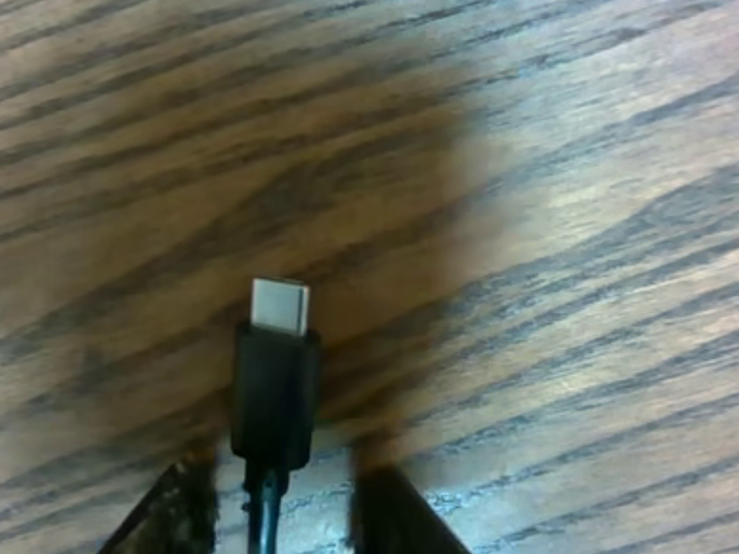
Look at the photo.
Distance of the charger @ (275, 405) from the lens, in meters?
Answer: about 0.085m
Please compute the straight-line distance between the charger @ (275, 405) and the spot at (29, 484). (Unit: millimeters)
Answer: about 45mm
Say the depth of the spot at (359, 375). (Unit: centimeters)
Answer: about 9.3cm
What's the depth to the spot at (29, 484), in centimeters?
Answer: about 9.4cm
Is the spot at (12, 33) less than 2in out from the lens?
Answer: no
